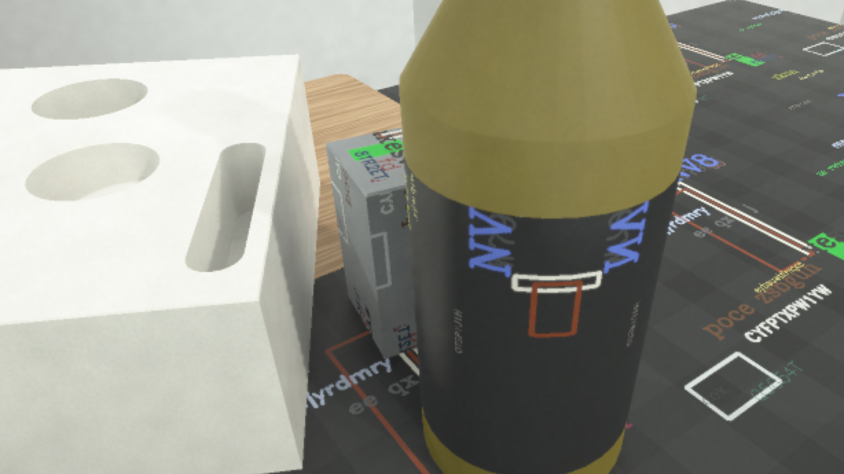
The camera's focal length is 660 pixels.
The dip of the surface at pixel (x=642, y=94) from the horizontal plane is 58°.
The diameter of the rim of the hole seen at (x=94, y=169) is 4 cm.
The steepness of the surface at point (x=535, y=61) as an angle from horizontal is 58°.
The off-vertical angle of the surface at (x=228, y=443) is 0°.
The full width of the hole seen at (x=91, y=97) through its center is 5 cm.
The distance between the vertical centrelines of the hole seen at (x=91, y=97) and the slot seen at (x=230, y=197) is 12 cm.
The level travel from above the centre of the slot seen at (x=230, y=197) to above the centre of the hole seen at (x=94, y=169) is 6 cm.
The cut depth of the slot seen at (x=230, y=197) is 3 cm.
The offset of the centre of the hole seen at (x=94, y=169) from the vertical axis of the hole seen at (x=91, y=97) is 7 cm.
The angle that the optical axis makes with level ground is 34°.
